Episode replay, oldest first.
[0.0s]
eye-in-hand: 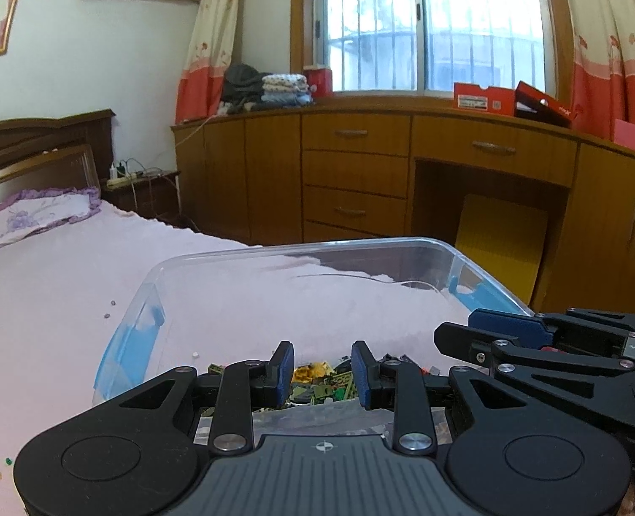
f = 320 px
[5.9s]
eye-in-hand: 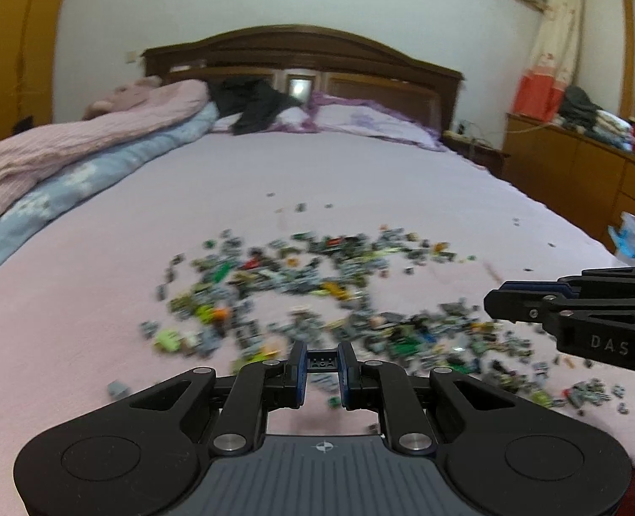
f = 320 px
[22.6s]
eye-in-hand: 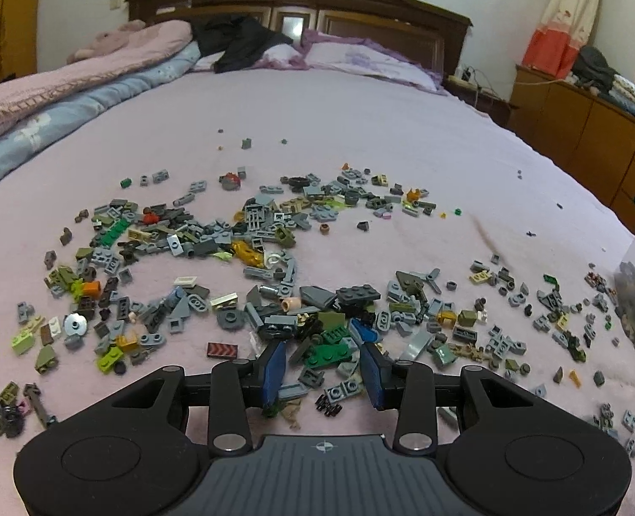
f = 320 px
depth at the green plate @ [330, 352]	161 mm
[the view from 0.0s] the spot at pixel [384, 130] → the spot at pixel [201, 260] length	1045 mm
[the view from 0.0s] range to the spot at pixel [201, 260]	248 mm
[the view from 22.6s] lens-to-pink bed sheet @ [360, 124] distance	534 mm
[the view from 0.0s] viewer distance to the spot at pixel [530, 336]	146 mm
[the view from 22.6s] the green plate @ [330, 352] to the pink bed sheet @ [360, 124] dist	479 mm
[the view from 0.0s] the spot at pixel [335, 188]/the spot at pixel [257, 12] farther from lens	the spot at pixel [257, 12]
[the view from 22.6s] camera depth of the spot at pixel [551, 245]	299 mm
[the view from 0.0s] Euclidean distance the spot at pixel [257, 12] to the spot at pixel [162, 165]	1271 mm
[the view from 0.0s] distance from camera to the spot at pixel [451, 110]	933 mm
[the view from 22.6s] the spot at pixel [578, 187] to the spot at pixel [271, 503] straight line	878 mm
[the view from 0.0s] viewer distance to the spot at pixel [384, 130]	1107 mm
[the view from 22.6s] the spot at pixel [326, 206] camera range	271 mm
